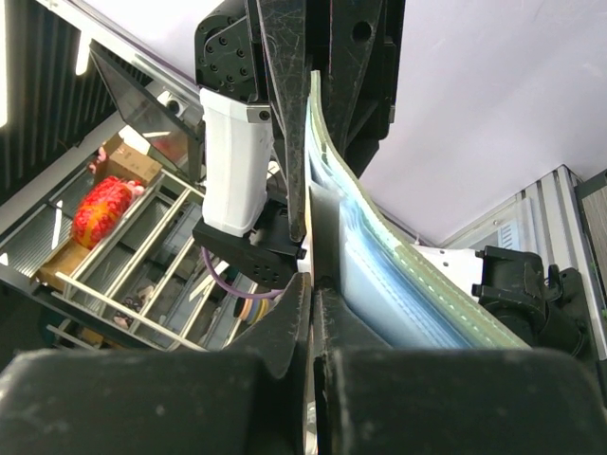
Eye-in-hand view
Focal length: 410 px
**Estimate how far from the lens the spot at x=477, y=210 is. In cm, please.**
74.8 centimeters

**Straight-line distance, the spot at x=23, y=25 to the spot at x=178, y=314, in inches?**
96.7 inches

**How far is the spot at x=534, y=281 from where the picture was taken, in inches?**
15.9 inches

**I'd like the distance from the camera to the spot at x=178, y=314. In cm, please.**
373.0 centimeters

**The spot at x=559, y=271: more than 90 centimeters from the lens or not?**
no

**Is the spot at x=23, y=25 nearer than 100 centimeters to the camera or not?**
no

